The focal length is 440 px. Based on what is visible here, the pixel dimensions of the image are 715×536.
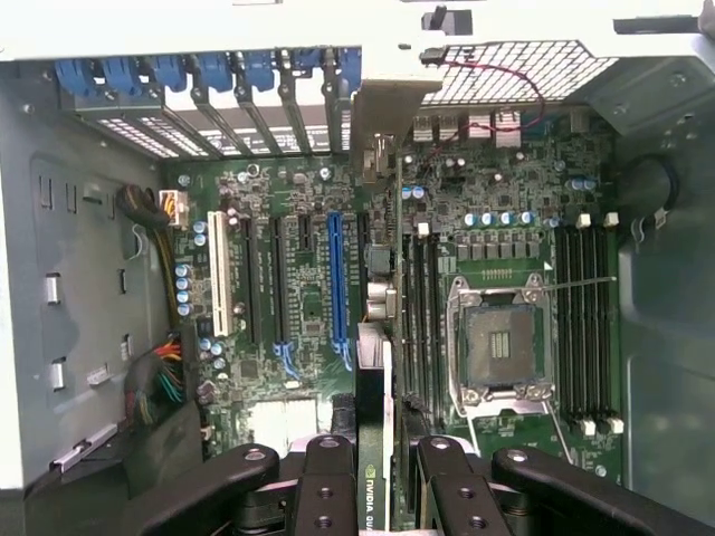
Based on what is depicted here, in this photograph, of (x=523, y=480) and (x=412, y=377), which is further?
(x=412, y=377)

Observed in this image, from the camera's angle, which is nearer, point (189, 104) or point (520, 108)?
point (189, 104)

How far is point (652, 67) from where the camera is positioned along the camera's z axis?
20.6cm

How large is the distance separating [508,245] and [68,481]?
0.285 meters

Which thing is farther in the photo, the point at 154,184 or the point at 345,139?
the point at 154,184

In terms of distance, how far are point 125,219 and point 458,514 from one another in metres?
0.255

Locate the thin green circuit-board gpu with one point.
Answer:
(374, 381)

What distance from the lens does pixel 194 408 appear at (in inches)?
11.41

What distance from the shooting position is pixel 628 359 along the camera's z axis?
316 mm

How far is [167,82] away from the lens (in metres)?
0.194

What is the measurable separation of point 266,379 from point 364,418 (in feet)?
0.660

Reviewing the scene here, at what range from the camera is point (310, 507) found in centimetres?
7.9

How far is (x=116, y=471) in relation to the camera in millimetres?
201

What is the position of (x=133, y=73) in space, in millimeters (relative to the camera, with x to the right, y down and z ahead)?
(-99, -88, 192)

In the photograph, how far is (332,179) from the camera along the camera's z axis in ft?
1.034

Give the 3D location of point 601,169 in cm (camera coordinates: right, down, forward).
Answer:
(18.0, -7.6, 32.0)

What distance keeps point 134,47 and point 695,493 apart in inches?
14.57

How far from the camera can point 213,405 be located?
317 millimetres
